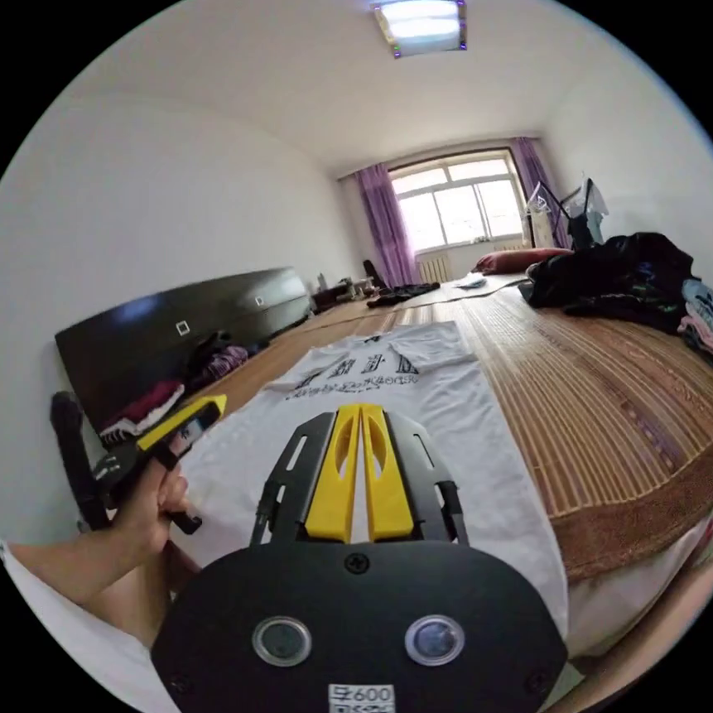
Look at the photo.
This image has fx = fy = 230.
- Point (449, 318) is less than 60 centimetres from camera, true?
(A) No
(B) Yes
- A
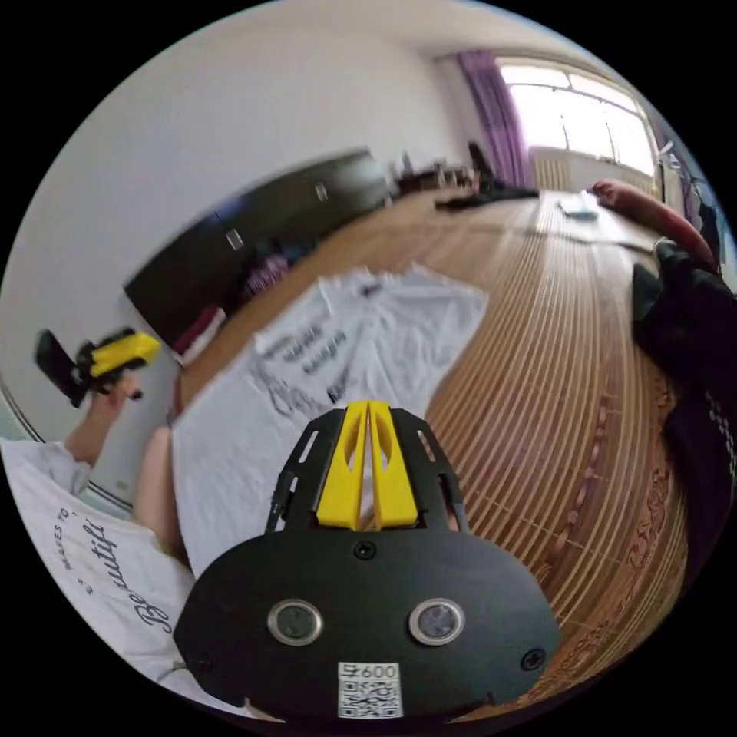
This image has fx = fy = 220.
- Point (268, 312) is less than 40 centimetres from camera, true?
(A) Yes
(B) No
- B
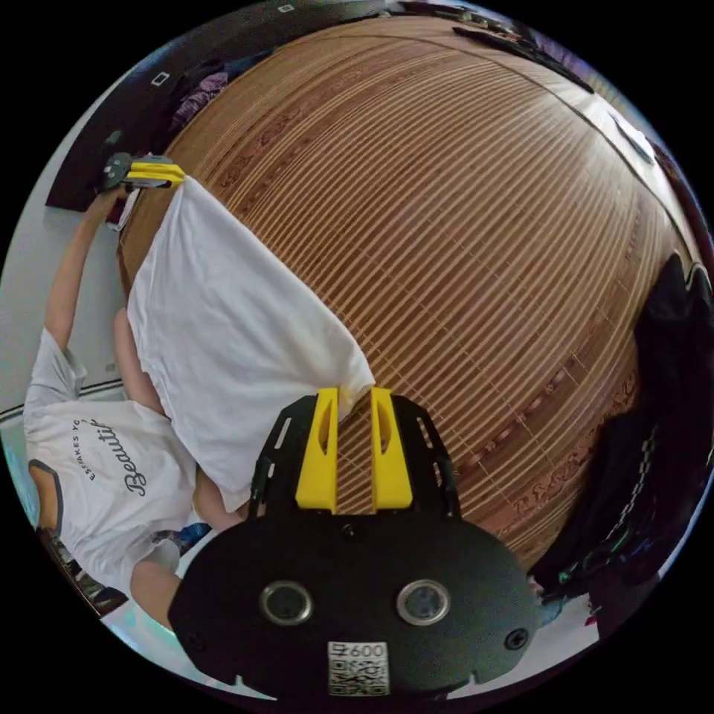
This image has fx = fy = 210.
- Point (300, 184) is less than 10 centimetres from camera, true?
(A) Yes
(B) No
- B
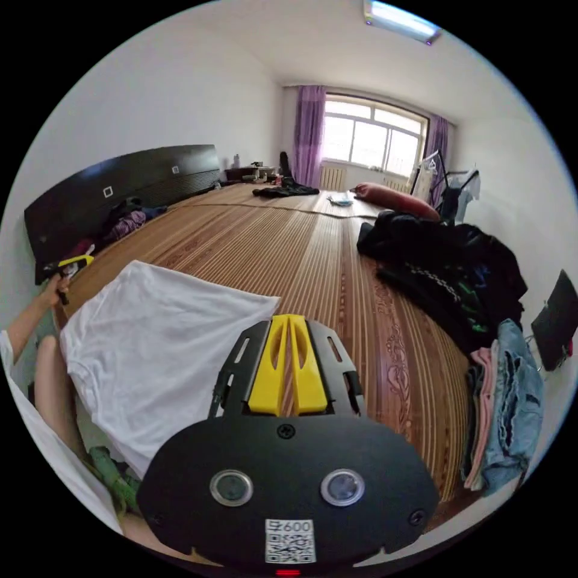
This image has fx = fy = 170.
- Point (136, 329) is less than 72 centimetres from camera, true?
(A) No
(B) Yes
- B
